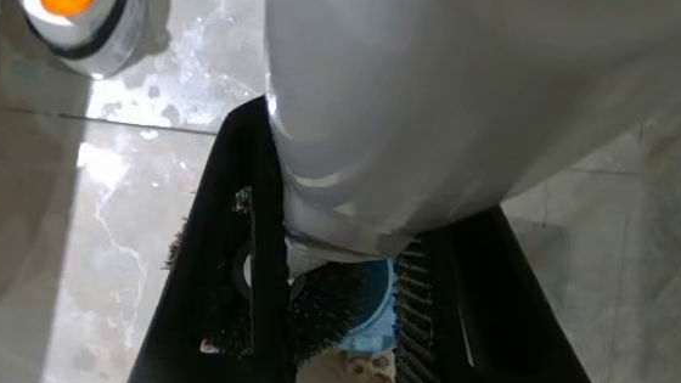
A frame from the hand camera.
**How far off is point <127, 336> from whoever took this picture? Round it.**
70 centimetres

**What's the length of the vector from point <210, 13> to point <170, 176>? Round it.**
16 centimetres

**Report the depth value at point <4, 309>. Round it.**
68 centimetres

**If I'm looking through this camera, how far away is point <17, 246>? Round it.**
68 centimetres

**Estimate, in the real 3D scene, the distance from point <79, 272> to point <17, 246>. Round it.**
6 centimetres

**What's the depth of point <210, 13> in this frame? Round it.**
71 centimetres

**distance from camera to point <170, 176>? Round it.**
71 centimetres

